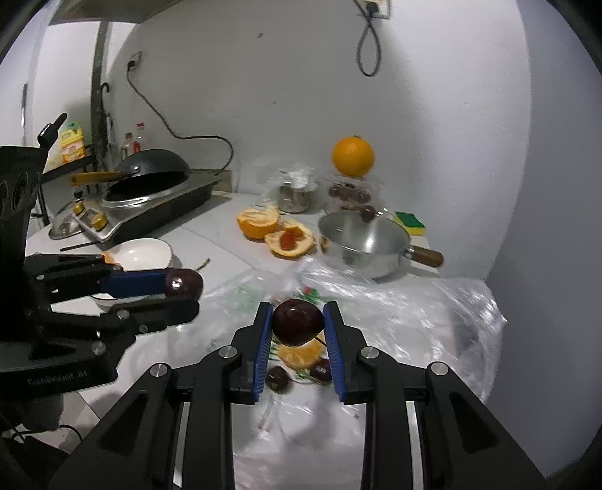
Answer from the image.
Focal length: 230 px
farther from camera: pixel x=456, y=103 than pixel x=159, y=142? Return a boolean. -> False
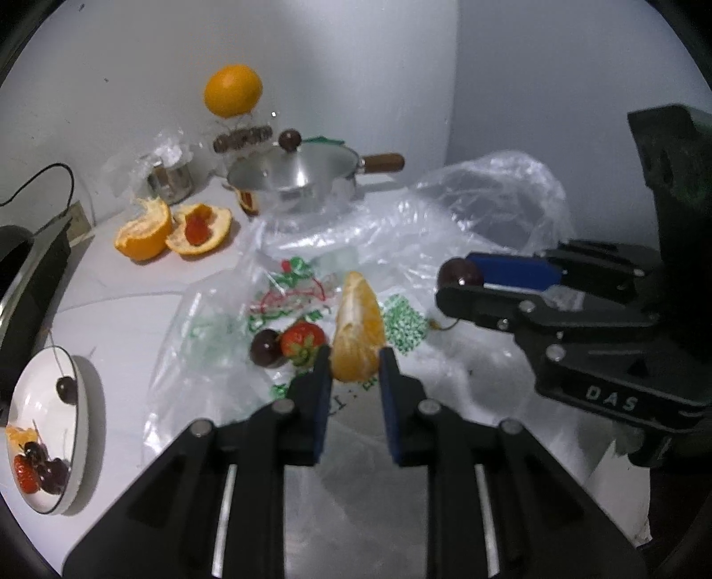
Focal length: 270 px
farther from camera: pixel x=563, y=233 than pixel x=331, y=477? Return a boolean. -> True
